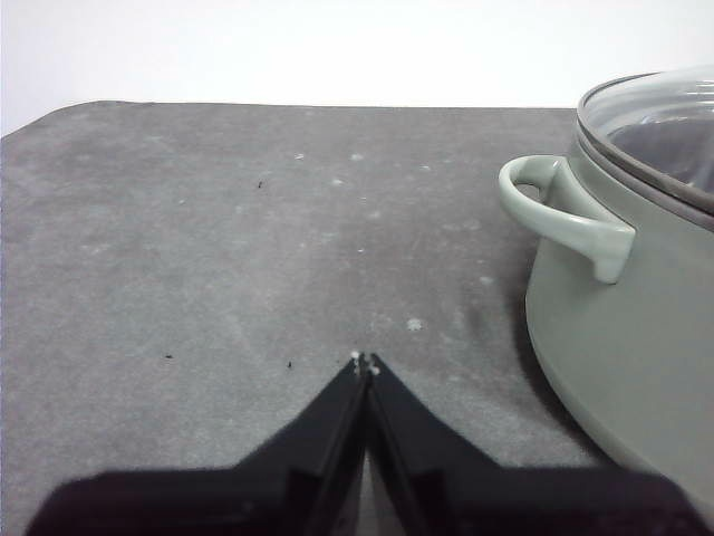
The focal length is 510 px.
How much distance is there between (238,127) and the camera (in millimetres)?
652

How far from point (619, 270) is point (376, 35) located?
1.925 feet

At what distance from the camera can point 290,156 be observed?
1.870ft

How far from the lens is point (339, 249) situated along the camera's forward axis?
403mm

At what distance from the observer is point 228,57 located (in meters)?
0.710

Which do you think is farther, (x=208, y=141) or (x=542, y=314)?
(x=208, y=141)

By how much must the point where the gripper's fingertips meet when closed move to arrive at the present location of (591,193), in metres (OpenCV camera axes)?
(0.093, -0.058, 0.075)

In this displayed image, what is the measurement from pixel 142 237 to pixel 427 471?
40.3 cm

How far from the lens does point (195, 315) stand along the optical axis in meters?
0.334

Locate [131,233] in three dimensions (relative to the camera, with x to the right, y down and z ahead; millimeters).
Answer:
(-194, -29, 422)

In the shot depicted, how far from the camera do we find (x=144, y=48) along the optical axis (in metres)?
0.707

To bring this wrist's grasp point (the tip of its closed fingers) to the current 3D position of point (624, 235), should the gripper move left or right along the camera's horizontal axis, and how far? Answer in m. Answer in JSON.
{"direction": "right", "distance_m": 0.098}

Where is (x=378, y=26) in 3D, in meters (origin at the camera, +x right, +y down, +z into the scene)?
(0.018, -0.326, 0.684)

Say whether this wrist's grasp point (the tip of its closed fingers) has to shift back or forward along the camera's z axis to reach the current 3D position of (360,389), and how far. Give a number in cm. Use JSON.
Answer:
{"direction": "back", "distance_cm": 2.2}

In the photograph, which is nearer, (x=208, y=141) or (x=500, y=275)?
(x=500, y=275)

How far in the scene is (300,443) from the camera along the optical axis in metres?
0.086

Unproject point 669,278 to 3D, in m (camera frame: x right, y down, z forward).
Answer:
(0.110, 0.004, 0.184)

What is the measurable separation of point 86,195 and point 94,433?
0.300 m

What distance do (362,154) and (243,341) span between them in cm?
32.2

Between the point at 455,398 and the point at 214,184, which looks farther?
the point at 214,184

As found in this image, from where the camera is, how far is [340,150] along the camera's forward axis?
1.928 ft

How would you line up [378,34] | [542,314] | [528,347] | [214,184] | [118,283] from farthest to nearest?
[378,34] → [214,184] → [118,283] → [528,347] → [542,314]

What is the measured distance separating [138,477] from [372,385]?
6.0 cm

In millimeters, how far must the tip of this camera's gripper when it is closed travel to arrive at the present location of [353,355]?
170

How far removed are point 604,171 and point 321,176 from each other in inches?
13.89

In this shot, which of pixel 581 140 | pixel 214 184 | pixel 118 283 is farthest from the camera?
pixel 214 184

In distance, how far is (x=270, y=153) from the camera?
1.890 ft
